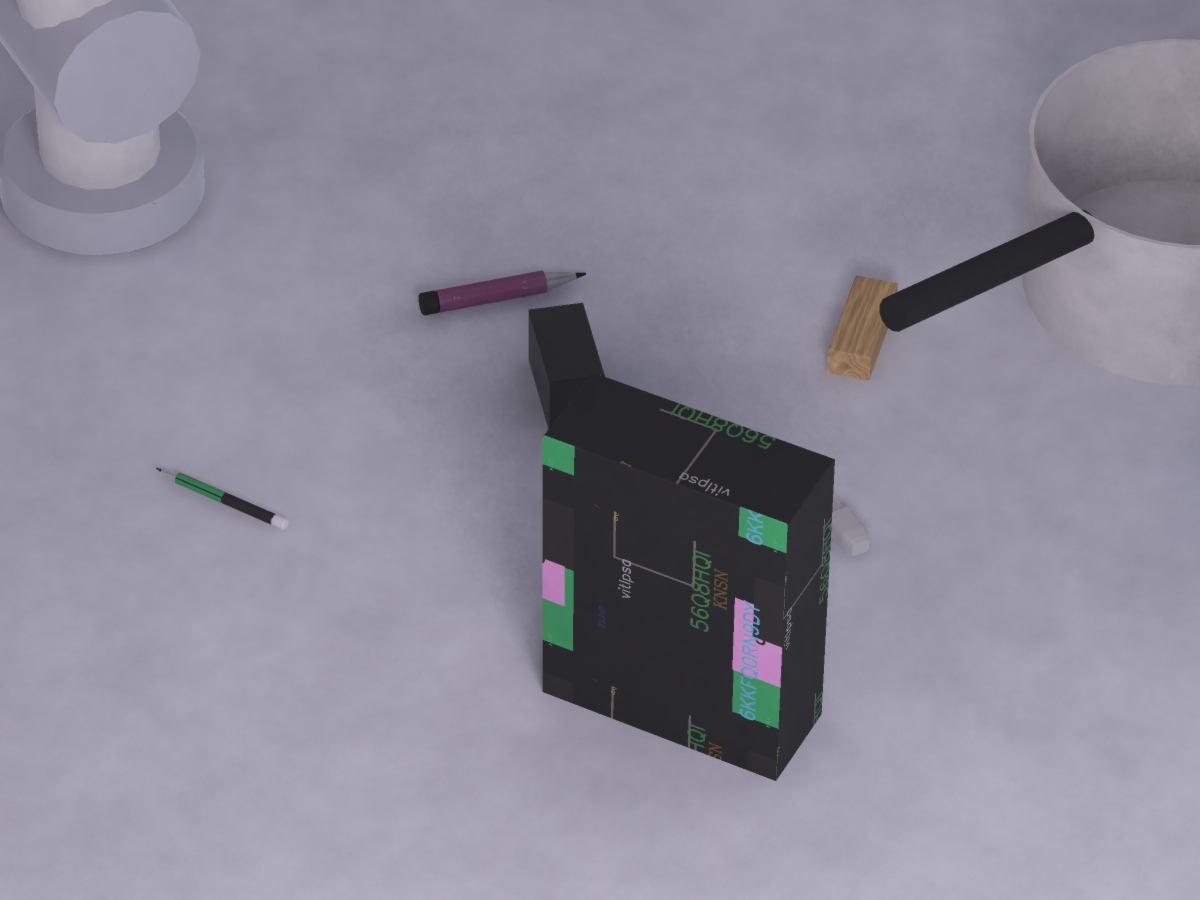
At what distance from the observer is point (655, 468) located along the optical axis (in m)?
2.939

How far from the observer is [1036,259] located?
3.202 meters

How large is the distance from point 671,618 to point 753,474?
11.4 cm

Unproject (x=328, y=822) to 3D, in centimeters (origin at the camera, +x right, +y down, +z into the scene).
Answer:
(-15.4, 21.1, 302.3)

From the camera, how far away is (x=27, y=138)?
340.2 cm

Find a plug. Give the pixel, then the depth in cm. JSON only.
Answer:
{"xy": [848, 530], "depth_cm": 317.8}

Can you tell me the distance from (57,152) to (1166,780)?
0.822 metres

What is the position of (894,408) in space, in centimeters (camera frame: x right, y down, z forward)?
(18.1, -2.5, 327.6)

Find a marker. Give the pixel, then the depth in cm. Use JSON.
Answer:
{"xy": [492, 291], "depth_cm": 333.4}

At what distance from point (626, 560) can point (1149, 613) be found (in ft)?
1.148

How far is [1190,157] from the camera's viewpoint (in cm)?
341.5

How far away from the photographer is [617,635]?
3034 mm

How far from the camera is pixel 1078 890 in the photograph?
2.990m

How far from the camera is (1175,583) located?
3.168 m

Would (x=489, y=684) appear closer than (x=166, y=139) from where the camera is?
Yes

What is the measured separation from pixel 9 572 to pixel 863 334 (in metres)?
0.548

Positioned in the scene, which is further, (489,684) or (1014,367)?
(1014,367)

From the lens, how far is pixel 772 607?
2.955 metres
